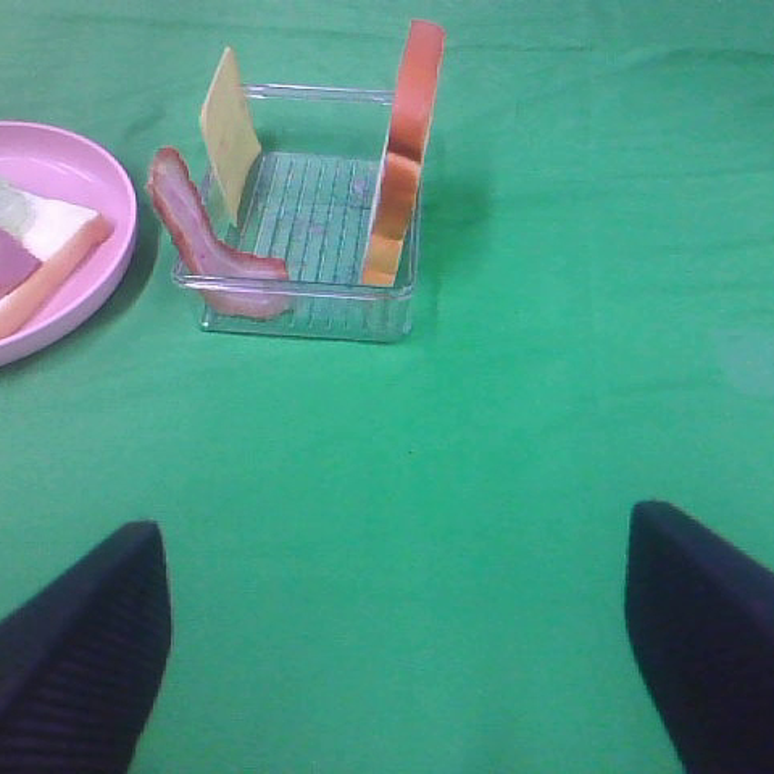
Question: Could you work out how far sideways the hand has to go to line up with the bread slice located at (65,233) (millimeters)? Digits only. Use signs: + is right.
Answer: -183

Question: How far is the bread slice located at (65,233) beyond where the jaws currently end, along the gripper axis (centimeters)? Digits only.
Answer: 38.2

